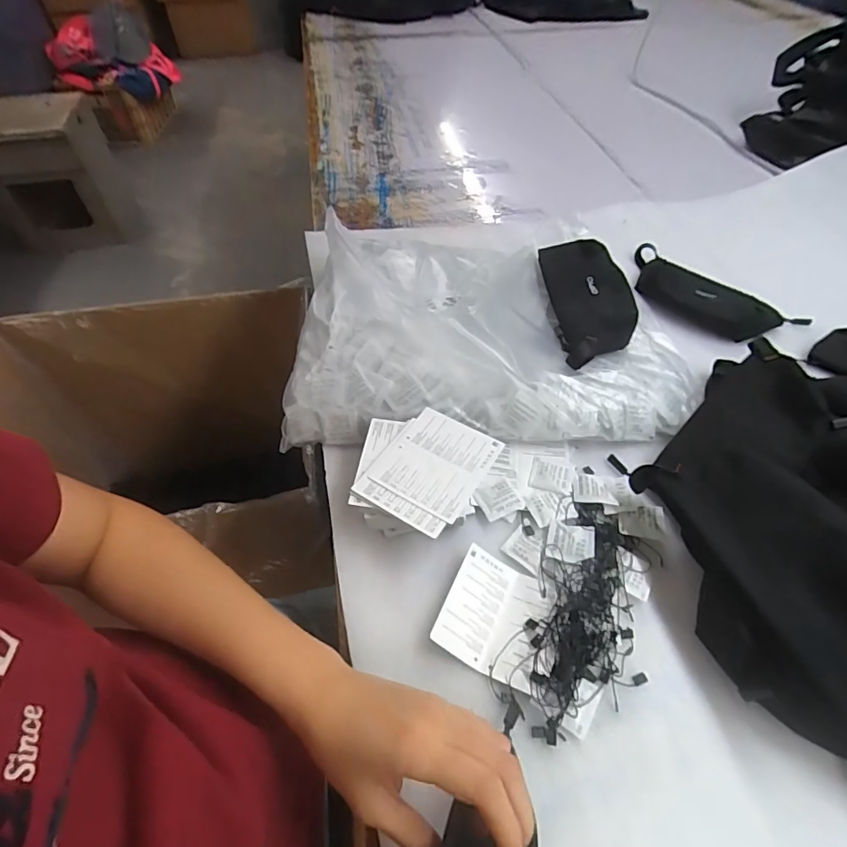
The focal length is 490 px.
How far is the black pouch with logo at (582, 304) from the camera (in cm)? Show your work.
Edges: (577, 240), (607, 353)
True span ≈ 14.6 cm
Span in pixels = √((607 − 577)² + (353 − 240)²) = 117 px
Depth = focal length × true span / span in pixels = 490 × 14.6 / 117 = 61.1 cm
